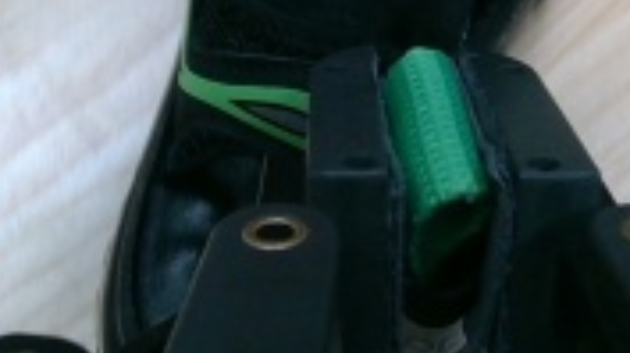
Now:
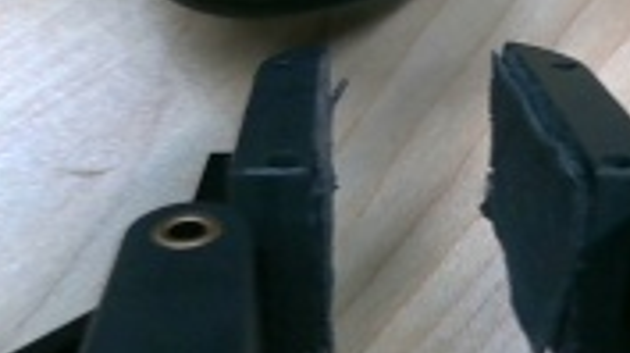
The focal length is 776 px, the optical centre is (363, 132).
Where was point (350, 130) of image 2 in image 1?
out of view
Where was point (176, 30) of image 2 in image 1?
out of view
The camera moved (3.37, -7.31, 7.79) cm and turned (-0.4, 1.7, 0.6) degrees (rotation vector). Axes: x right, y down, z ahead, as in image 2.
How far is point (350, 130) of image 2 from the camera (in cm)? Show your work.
Match in image 1: out of view, so can't triangulate
Depth by eye ≈ 13.4 cm
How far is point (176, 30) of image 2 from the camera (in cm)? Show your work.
Match in image 1: out of view, so can't triangulate
Depth by eye ≈ 13.8 cm
